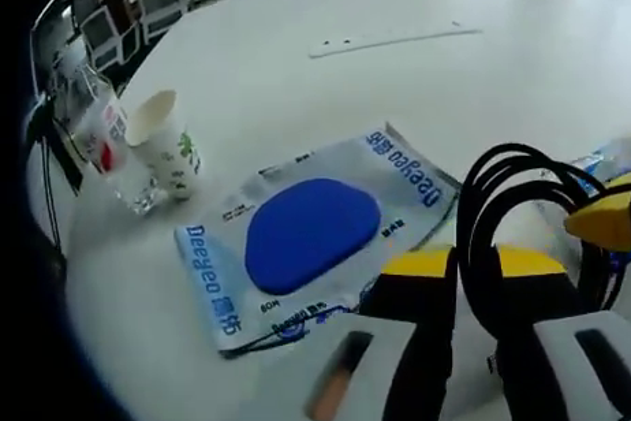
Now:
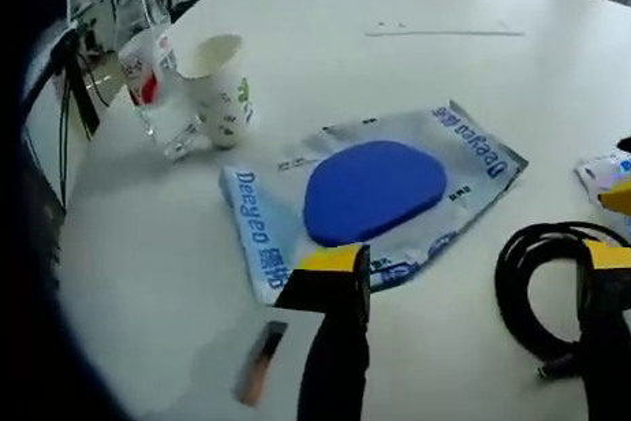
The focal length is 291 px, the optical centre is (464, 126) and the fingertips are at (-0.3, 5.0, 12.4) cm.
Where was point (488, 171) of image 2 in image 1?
[423, 200]
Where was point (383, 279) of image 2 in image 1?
[317, 324]
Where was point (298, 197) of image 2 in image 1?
[240, 246]
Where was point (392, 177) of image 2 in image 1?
[324, 217]
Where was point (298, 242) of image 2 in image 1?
[245, 290]
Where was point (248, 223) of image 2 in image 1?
[201, 275]
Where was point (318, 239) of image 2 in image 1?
[262, 287]
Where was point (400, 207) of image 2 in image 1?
[334, 248]
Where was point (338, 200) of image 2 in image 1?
[276, 246]
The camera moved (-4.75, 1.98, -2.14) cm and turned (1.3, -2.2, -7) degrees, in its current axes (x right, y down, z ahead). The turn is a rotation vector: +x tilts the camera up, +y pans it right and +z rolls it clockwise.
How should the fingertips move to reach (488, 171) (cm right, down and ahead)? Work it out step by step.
Match in image 1: (423, 200)
Lens distortion: small
With the camera's turn undone = (423, 200) rotated by (-1.3, 2.2, 7) degrees = (425, 202)
Shift in x = 425 - 488 = -63 px
Pixels from centre = 425 - 464 = -39 px
Depth = (focal length * move right - pixels from centre * move ahead) / shift = (291 * (-4.75) - (-39) * (-2.14)) / (-63) = (-1382.25 - 83.46) / (-63) = -1465.71 / (-63) = 23.3 cm
Right of the camera = (x - centre x) * depth / focal length = (488 - 464) * 23.3 / 291 = 1.9 cm
Down from the camera = (y - centre y) * depth / focal length = (171 - 126) * 23.3 / 291 = 3.6 cm
From the fingertips = (right, down, depth) - fingertips = (1.9, 3.6, 23.3) - (-0.3, 5.0, 12.4) = (2.2, -1.4, 10.9) cm
Between the fingers? no
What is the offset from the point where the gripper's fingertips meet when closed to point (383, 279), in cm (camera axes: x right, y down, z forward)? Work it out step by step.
Match in image 1: (317, 324)
Lens distortion: too large to triangulate
Estimated depth ≈ 15.0 cm
Right of the camera ≈ -4.8 cm
Down from the camera ≈ 9.0 cm
From the fingertips = (right, down, depth) - fingertips = (-4.8, 9.0, 15.0) - (-0.3, 5.0, 12.4) = (-4.5, 4.0, 2.6) cm
Between the fingers? no
